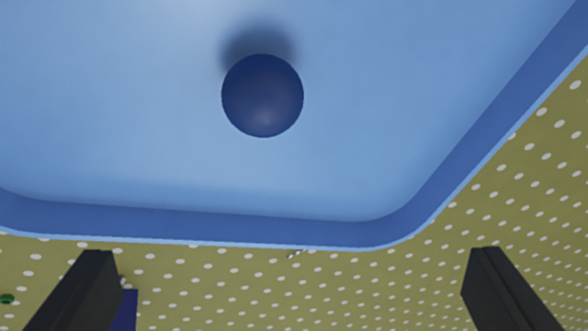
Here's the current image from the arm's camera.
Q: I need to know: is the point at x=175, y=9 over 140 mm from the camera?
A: Yes.
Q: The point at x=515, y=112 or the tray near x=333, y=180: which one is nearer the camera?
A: Pretty sure it's the point at x=515, y=112.
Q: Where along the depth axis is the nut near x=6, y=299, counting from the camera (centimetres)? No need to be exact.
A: Maybe 35 cm.
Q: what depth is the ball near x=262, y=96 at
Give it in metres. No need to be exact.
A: 0.20 m from the camera.
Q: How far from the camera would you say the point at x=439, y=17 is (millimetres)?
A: Looks like 229 mm.
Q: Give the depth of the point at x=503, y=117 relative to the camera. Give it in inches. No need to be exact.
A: The camera is 11 in from the point at x=503, y=117.
